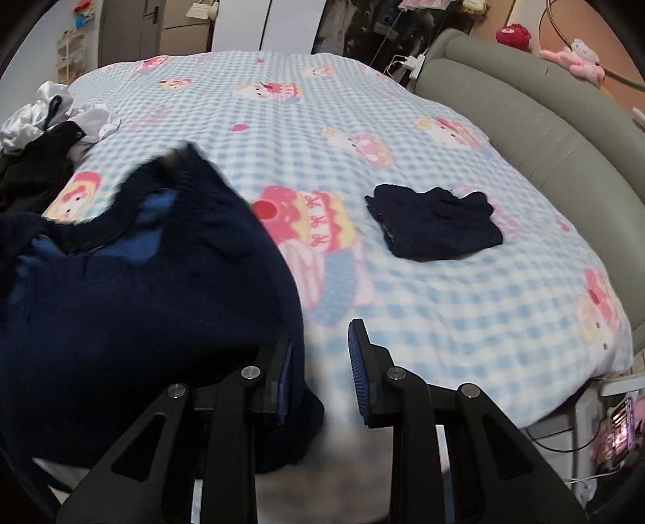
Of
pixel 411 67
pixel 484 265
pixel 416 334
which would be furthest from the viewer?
pixel 411 67

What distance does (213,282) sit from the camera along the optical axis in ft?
0.396

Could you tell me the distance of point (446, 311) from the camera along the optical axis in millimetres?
230

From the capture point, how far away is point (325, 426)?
146 millimetres

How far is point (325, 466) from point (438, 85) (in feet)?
4.481

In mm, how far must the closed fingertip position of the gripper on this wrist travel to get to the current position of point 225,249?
70

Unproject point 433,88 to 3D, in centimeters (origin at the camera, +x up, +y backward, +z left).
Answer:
(86.9, -90.1, -56.0)

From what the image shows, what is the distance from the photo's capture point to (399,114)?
0.565 metres

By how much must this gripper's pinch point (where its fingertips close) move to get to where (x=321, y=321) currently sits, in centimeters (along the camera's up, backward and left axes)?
(-1.1, -7.0, 0.1)

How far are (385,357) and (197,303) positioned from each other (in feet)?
0.292

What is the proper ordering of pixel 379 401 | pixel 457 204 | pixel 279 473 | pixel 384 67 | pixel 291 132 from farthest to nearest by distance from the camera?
pixel 384 67, pixel 291 132, pixel 457 204, pixel 279 473, pixel 379 401

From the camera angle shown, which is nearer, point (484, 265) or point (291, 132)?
point (484, 265)

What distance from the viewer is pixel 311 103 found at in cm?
56.4

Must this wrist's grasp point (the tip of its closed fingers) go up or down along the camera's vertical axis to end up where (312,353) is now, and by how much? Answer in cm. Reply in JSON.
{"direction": "down", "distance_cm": 3.2}

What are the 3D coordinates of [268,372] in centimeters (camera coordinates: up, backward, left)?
(-3.6, -7.6, 1.7)

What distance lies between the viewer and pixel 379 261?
0.845 feet

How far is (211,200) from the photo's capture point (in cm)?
15.1

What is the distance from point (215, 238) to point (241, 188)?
0.188 m

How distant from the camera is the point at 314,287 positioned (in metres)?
0.224

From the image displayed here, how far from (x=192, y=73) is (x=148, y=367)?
95.4 centimetres

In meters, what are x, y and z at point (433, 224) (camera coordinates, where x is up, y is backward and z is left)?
(0.052, -0.304, -0.151)

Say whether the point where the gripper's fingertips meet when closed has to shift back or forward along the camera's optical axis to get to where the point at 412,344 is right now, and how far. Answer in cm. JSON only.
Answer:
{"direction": "forward", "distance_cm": 5.9}

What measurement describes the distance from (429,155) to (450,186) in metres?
0.107

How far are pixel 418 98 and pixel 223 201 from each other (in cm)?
83.8

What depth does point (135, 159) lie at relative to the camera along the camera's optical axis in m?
0.294

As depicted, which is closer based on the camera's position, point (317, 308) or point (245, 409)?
point (245, 409)

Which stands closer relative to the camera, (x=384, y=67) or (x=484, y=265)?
(x=484, y=265)
